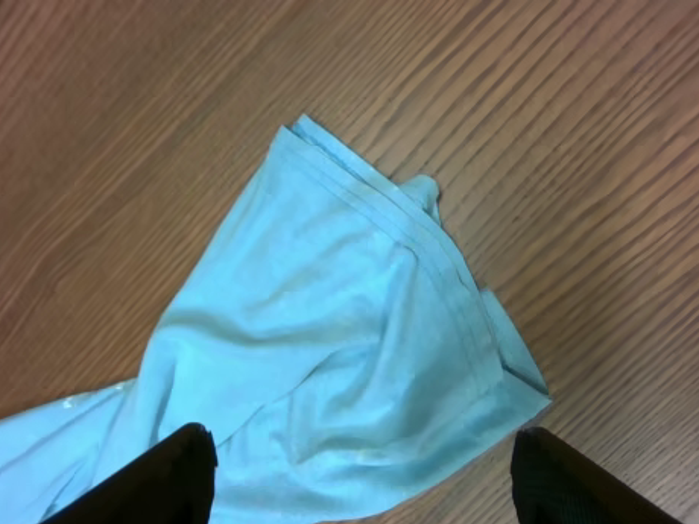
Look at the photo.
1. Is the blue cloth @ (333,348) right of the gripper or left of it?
left
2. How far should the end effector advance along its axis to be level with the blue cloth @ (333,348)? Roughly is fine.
around 0.18 m
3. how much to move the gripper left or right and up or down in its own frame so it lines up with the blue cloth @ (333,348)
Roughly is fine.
0.02 m left, then 0.10 m down
